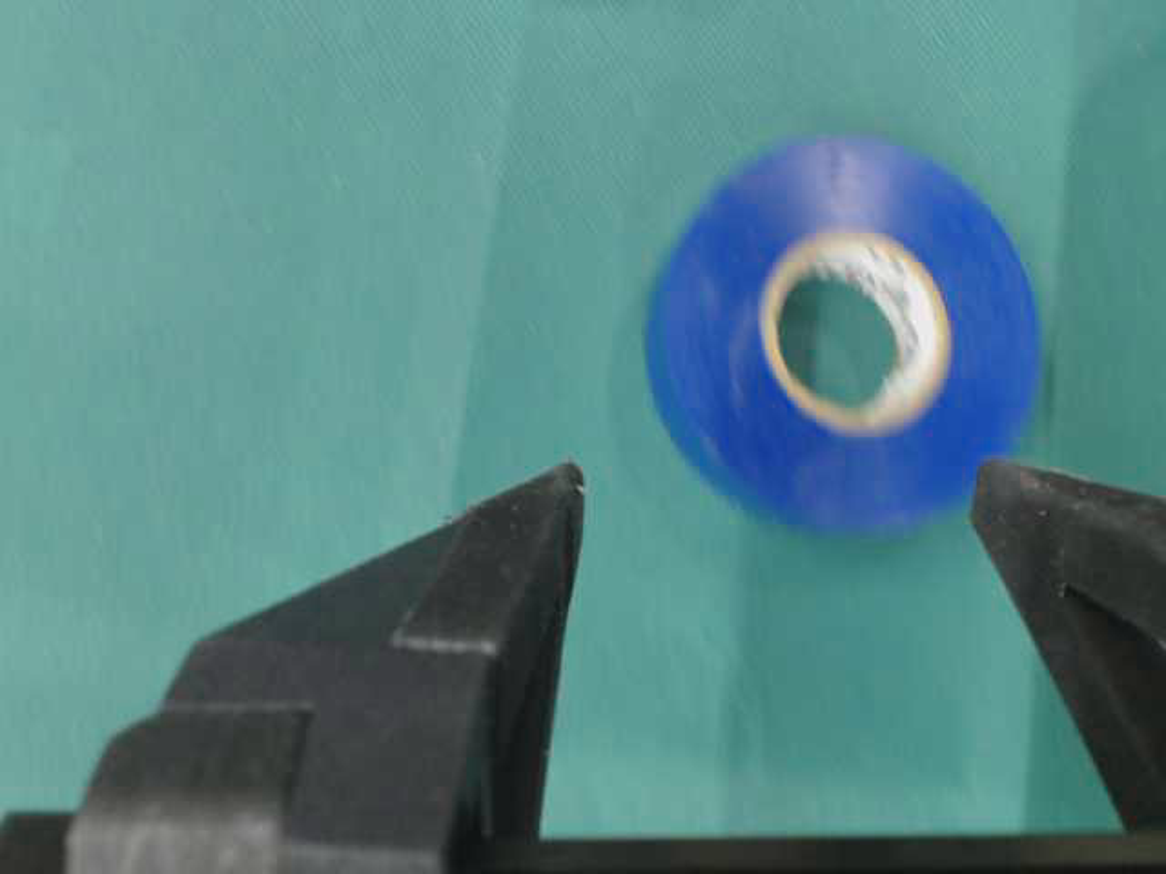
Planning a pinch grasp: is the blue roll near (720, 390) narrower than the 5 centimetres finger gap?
No.
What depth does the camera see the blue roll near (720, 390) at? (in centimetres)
Close to 22.1 centimetres.
